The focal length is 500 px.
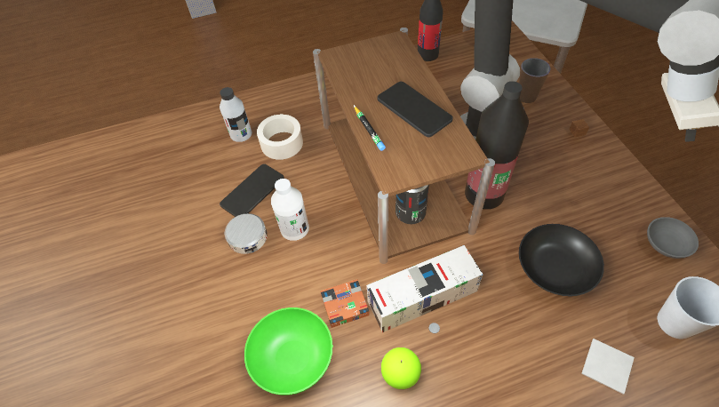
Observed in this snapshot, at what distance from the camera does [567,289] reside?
0.965 metres

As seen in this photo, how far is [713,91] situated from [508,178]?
36.7 cm

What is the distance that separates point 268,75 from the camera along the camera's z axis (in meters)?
2.484

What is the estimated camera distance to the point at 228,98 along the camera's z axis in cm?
114.3

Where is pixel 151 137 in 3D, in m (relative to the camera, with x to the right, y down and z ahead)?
(-0.527, -0.168, 1.266)

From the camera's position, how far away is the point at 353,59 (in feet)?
3.459

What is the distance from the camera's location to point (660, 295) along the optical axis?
96.0cm

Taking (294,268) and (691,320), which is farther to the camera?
(294,268)

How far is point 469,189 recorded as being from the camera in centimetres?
107.9

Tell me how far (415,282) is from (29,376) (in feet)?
2.413

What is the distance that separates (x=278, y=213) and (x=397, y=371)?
0.379 m

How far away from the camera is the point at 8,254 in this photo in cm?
108.2

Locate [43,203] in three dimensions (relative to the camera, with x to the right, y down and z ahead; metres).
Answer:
(-0.732, 0.001, 1.158)

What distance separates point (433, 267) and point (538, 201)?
1.081 feet

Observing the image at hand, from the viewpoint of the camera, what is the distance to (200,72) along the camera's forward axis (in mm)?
2519

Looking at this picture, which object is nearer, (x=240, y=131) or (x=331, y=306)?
(x=331, y=306)

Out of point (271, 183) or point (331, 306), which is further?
point (271, 183)
